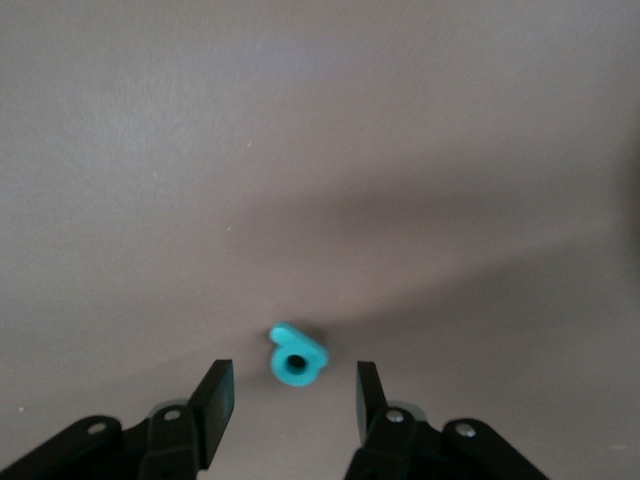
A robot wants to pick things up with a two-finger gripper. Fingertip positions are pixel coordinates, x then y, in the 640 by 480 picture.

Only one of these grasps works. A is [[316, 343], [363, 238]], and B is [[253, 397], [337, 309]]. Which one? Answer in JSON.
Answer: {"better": "B", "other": "finger_hits_object"}

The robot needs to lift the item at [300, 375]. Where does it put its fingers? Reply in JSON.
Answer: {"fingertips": [[266, 387], [318, 318]]}

